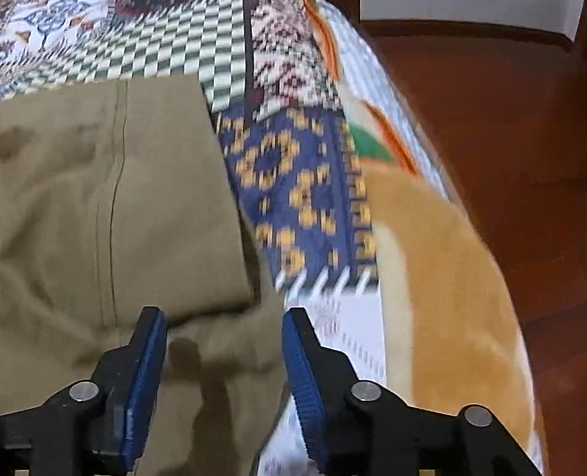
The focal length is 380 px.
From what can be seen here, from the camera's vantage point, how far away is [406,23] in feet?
4.555

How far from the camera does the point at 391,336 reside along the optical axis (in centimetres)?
16.4

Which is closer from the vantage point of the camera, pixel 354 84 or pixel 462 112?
pixel 354 84

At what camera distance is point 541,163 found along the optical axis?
1.043 m

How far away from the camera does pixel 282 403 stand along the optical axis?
0.149 metres

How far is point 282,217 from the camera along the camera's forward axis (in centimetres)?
19.9

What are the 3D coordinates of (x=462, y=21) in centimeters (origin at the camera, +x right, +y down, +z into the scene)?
(81.4, -94.6, 140.4)

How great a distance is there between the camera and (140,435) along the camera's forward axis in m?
0.072

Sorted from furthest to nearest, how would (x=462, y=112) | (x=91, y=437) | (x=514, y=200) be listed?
1. (x=462, y=112)
2. (x=514, y=200)
3. (x=91, y=437)

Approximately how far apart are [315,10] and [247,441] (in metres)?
0.448

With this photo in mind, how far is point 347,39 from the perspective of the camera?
51.4 cm

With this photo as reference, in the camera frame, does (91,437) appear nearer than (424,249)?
Yes

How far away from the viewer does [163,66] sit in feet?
1.059

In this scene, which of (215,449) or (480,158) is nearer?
(215,449)

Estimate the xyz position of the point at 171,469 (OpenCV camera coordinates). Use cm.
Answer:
(-4.4, 9.2, 12.4)

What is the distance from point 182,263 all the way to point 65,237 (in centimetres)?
5.8

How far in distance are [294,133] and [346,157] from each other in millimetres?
36

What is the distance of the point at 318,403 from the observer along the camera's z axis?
0.264 feet

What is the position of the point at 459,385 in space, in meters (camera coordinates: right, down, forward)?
(0.085, 0.072, 0.167)

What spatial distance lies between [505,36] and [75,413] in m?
2.040

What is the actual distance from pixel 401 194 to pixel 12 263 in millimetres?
208

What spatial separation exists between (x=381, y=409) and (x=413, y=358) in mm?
98

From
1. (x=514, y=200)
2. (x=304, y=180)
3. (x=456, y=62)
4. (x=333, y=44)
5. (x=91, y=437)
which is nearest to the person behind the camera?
(x=91, y=437)
